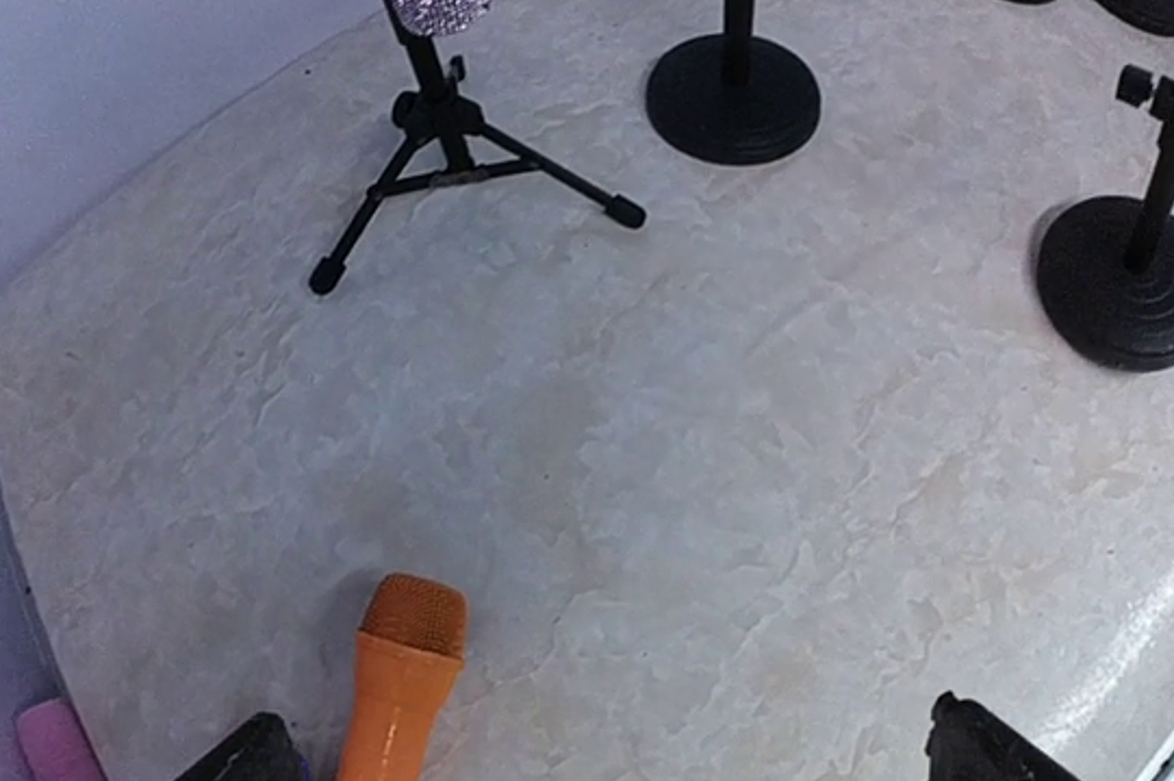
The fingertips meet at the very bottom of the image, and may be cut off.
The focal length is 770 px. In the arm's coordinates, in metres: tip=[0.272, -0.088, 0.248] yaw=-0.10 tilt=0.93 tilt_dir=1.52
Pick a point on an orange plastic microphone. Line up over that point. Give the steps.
Orange plastic microphone: at (413, 632)
Where the gripper would land: (657, 745)
Error right in the picture ≈ -0.097 m
Error up in the picture ≈ 0.046 m
Picture right, in the arm's axes = (cos(yaw), sin(yaw)) = (cos(-0.10), sin(-0.10)) = (0.995, -0.100)
Picture up, in the arm's axes = (-sin(yaw), cos(yaw)) = (0.100, 0.995)
Move = error right × picture right + error up × picture up = -0.097 × (0.995, -0.100) + 0.046 × (0.100, 0.995) = (-0.092, 0.055) m
Target = tip + move = (0.272, -0.088) + (-0.092, 0.055) = (0.180, -0.033) m
Distance to move = √((-0.092)² + 0.055²) = 0.107 m
Lined up before the move (within 0.02 m)? 0.107 ≥ 0.02, so no
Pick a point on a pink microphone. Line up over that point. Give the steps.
Pink microphone: at (50, 734)
Where the gripper would land: (657, 745)
Error right in the picture ≈ -0.323 m
Error up in the picture ≈ -0.023 m
Picture right, in the arm's axes = (cos(yaw), sin(yaw)) = (cos(-0.10), sin(-0.10)) = (0.995, -0.100)
Picture up, in the arm's axes = (-sin(yaw), cos(yaw)) = (0.100, 0.995)
Move = error right × picture right + error up × picture up = -0.323 × (0.995, -0.100) + (-0.023) × (0.100, 0.995) = (-0.324, 0.009) m
Target = tip + move = (0.272, -0.088) + (-0.324, 0.009) = (-0.052, -0.079) m
Distance to move = √((-0.324)² + 0.009²) = 0.324 m
Lined up before the move (within 0.02 m)? 0.324 ≥ 0.02, so no
